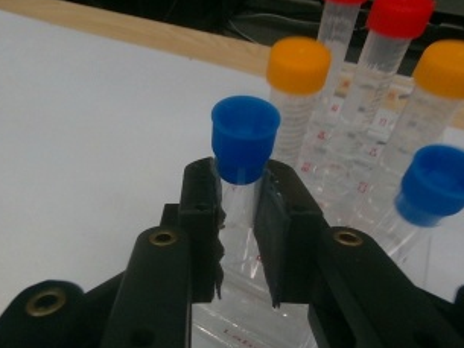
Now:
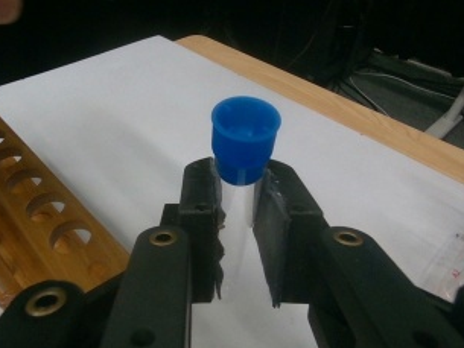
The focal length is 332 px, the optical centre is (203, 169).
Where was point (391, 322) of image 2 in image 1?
on the gripper
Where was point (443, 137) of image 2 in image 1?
hidden
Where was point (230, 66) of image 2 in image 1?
[50, 18]
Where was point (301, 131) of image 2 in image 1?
[122, 70]
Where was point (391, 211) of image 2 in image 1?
hidden
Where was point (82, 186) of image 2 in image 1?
out of view
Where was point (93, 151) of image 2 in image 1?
out of view
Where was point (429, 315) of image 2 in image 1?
on the gripper
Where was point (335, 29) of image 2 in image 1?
out of view
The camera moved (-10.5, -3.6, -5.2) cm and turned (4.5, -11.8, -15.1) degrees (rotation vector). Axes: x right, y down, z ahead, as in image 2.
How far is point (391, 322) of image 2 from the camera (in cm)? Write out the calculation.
Match in image 1: it moves with the camera, so can't triangulate
Depth ≈ 4.7 cm
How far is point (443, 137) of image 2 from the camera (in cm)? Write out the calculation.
Match in image 1: hidden, so can't triangulate
Depth ≈ 144.3 cm
